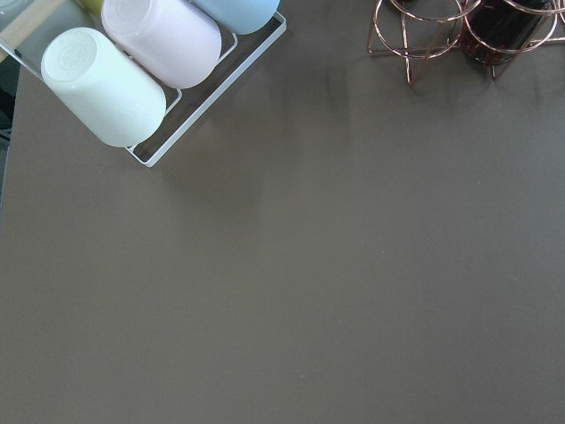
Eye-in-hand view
* **point (545, 25) range from camera:** 45.1cm
* **estimated depth of point (529, 278):** 41.1cm
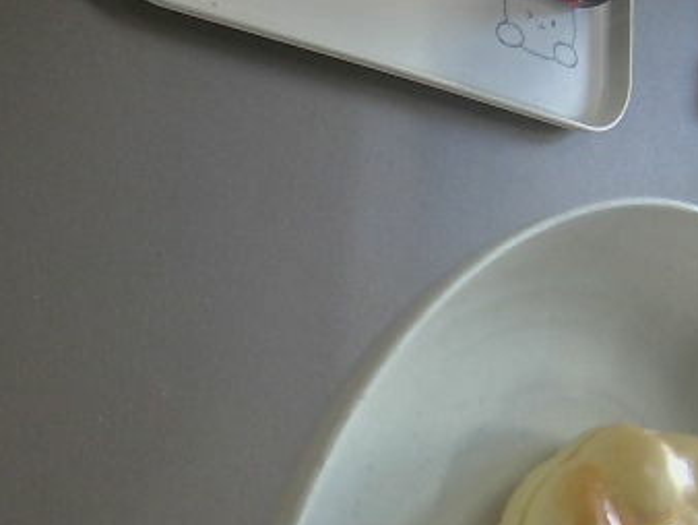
* **point (542, 81) range from camera:** 50.0cm
* **estimated depth of point (186, 501):** 35.5cm
